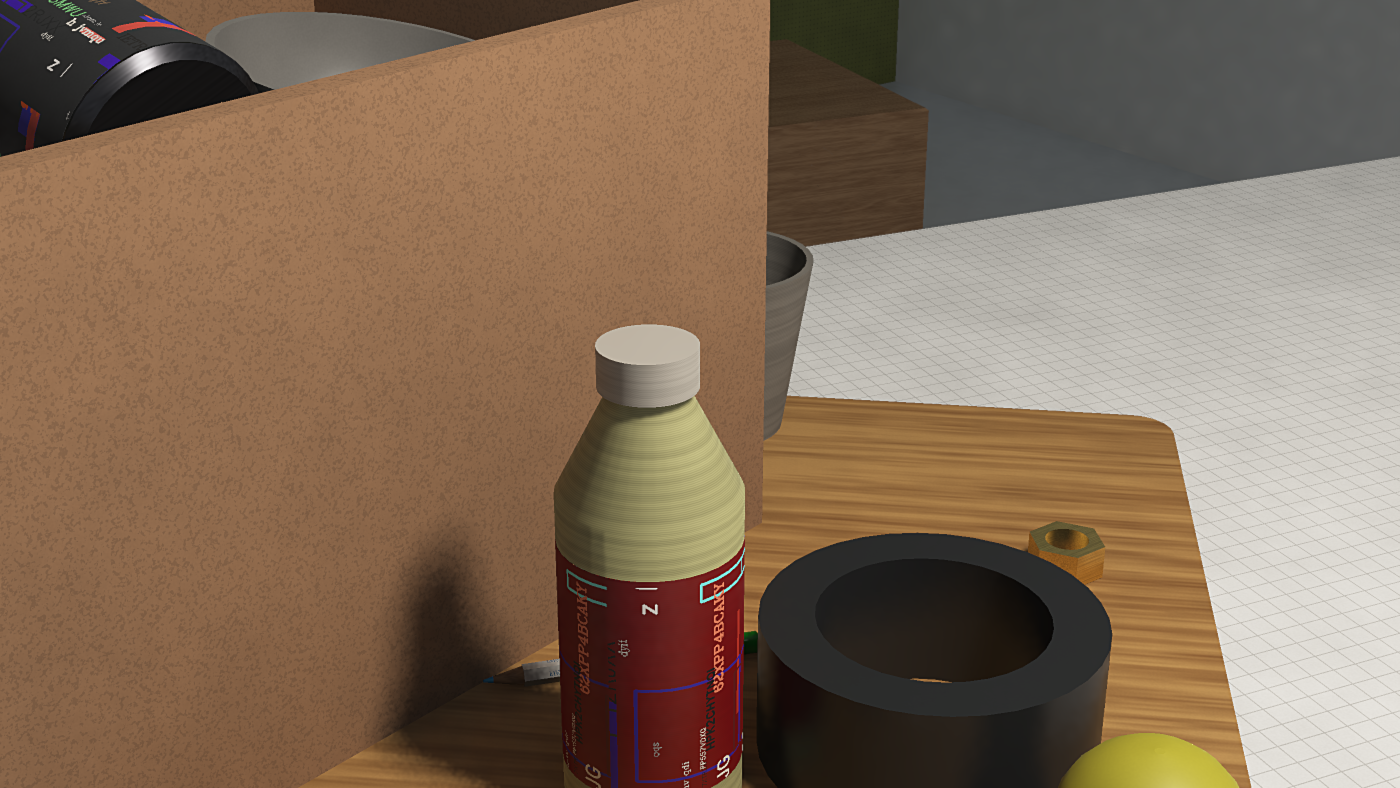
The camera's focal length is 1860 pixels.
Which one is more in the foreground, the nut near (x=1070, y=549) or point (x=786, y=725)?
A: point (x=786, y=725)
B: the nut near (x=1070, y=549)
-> A
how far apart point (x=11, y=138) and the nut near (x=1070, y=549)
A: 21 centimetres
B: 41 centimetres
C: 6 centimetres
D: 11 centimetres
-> B
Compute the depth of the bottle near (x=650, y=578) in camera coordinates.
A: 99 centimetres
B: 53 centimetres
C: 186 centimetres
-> B
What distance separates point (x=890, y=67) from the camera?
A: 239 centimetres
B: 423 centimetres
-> B
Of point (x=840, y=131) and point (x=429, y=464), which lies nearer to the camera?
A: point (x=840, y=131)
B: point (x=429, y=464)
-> B
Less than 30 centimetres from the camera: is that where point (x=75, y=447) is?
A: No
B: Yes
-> A
